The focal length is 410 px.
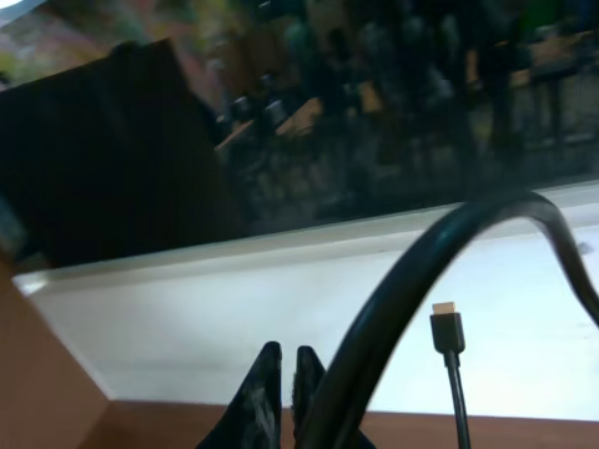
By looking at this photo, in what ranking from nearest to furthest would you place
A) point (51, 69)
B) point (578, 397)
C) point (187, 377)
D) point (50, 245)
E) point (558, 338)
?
point (558, 338)
point (578, 397)
point (51, 69)
point (187, 377)
point (50, 245)

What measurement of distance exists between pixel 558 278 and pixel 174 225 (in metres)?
0.687

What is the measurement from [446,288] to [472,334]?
0.304 ft

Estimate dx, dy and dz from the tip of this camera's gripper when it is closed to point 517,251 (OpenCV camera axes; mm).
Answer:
(281, 0, 427)

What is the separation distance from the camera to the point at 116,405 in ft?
3.398

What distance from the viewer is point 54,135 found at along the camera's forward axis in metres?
0.810

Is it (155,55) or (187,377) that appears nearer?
(155,55)

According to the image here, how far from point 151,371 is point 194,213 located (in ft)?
1.293

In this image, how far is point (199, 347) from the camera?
827 millimetres

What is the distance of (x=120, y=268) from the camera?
2.675 ft

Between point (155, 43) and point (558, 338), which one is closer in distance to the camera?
point (558, 338)

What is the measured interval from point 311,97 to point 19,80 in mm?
581

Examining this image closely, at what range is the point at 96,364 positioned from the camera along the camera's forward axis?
98.8cm

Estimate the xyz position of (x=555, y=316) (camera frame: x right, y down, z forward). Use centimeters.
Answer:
(34.8, 12.4, 55.4)

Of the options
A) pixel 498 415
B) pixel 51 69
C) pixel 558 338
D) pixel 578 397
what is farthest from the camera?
pixel 51 69

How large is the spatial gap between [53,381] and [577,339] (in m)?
1.036

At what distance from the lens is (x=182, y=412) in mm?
944

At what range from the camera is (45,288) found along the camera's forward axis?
0.897 m

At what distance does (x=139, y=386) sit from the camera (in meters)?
0.982

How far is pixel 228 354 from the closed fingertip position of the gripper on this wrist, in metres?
0.765

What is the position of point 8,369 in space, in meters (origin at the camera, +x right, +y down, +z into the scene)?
(-0.611, 0.304, 0.830)

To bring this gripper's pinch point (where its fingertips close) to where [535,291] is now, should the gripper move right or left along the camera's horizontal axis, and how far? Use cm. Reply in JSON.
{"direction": "right", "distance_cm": 31.7}

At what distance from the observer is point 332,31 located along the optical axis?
607 mm

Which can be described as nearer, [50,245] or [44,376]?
[44,376]

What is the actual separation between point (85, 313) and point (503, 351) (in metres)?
0.828

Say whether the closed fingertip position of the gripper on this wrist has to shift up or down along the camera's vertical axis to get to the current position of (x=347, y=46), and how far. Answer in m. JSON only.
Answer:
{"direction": "up", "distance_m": 0.304}

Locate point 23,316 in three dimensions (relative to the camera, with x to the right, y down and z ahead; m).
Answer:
(-0.611, 0.202, 0.876)
